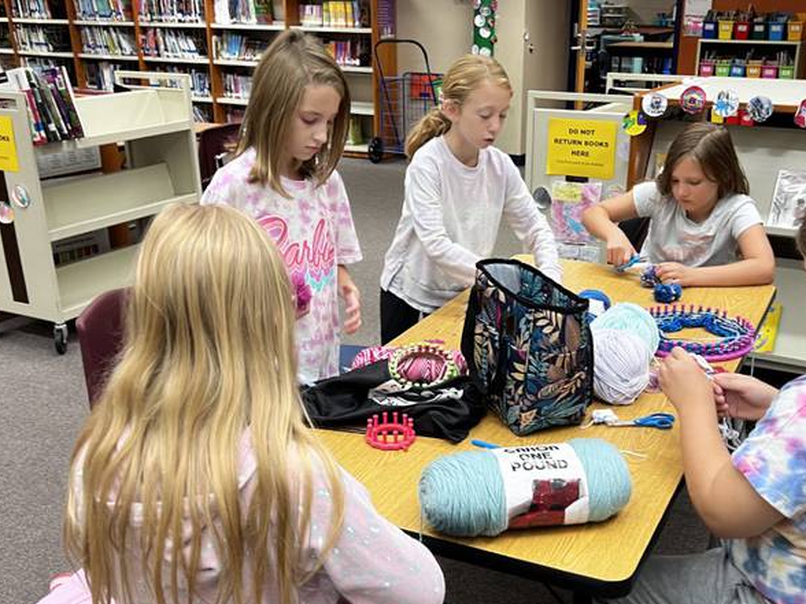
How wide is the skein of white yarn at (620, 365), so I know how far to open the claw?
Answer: Around 12 cm
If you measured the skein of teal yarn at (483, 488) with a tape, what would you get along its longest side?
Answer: Around 27 cm
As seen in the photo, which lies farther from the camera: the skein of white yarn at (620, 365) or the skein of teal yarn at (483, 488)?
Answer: The skein of white yarn
